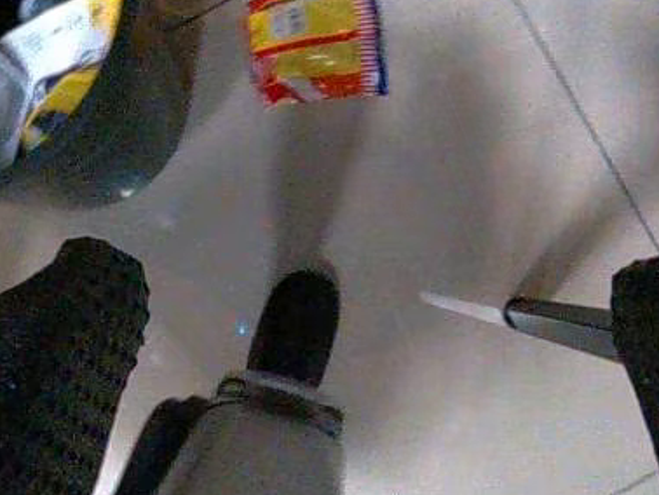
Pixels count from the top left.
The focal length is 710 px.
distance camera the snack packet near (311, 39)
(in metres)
0.585 m.
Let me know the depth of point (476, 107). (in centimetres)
Roughly 61.1 cm.
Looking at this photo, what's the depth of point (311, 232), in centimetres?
Approximately 61.2 cm.
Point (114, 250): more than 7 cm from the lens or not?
Yes
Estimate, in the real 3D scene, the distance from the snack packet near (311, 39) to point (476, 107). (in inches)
My estimate is 6.1 in.
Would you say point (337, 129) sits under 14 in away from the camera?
No
